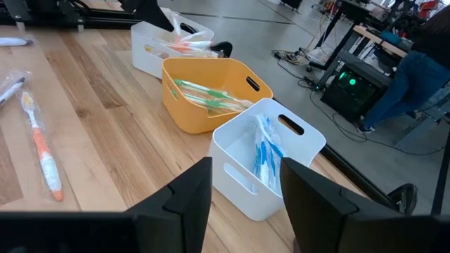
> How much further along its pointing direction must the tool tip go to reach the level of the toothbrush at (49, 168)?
Measured along the approach axis, the fingertips are short of the toothbrush at (49, 168) by 14.9 centimeters.
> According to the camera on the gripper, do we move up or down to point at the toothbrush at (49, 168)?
In the wrist camera image, pointing straight at the toothbrush at (49, 168) requires the gripper to move down.
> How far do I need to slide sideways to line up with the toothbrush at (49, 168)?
The lateral shift required before the jaws line up with the toothbrush at (49, 168) is 22.9 centimeters to the left.
